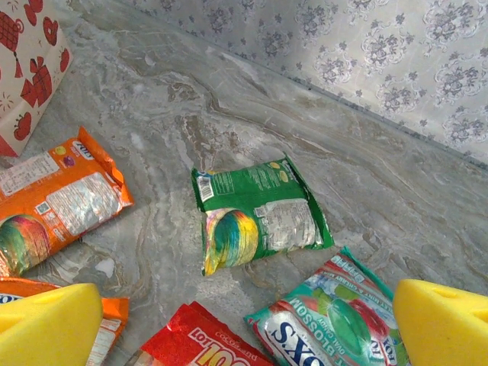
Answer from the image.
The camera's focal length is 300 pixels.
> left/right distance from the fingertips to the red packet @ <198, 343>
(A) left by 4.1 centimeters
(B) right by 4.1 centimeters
(A) left by 4.1 centimeters
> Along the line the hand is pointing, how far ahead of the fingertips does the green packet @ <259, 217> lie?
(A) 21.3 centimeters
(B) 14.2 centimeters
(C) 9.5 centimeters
(A) 21.3 centimeters
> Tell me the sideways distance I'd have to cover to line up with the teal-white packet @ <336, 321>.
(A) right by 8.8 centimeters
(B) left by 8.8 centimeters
(A) right by 8.8 centimeters
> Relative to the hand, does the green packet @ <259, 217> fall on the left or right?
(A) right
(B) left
(A) right
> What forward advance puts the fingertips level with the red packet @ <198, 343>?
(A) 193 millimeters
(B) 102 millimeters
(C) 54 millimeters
(B) 102 millimeters
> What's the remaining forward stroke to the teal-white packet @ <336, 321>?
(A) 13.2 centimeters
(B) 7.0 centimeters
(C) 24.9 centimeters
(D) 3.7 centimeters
(A) 13.2 centimeters
